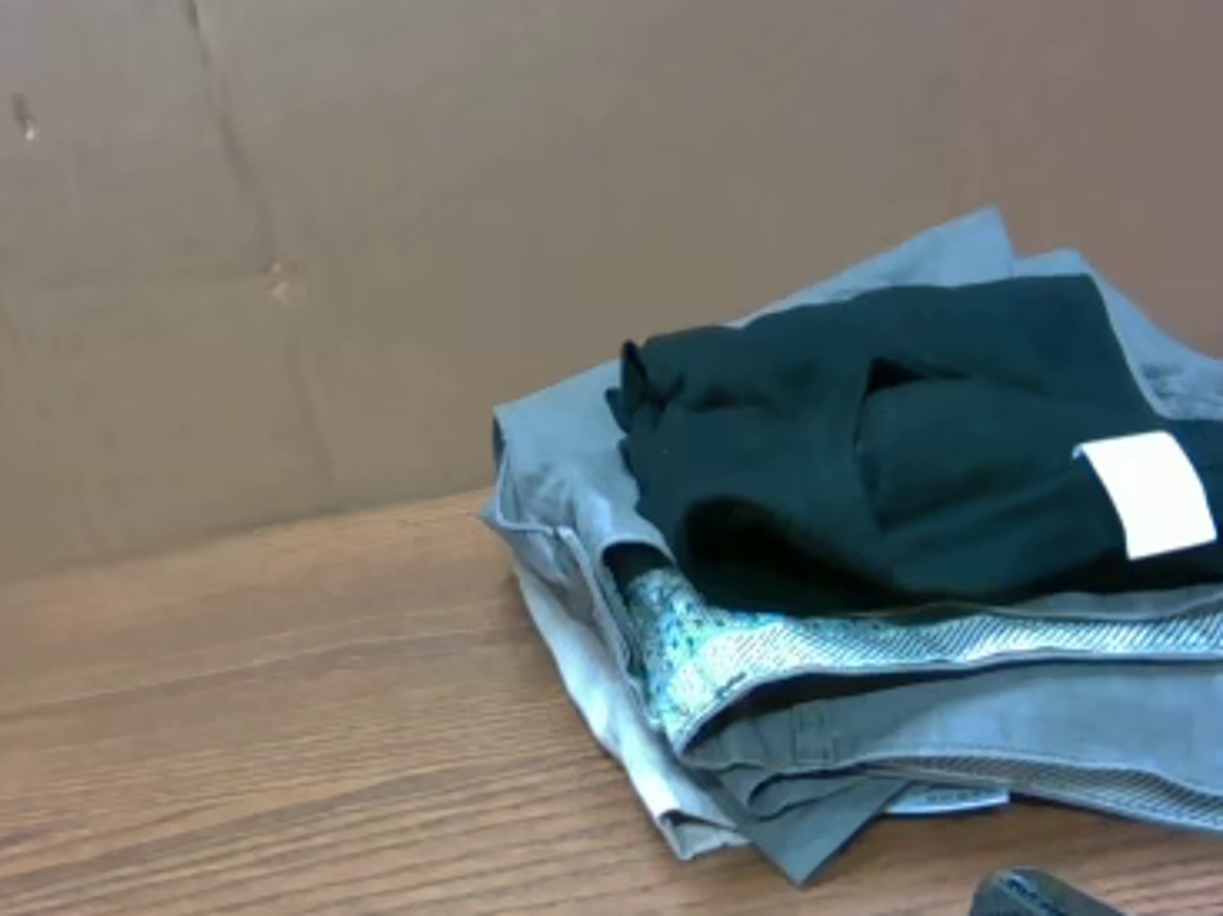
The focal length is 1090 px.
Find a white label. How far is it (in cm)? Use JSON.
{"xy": [1144, 467], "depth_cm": 30.2}
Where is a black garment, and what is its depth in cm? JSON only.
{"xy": [854, 431], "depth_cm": 33.2}
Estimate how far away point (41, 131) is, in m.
0.552
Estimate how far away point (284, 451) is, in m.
0.636
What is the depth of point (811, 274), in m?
0.593
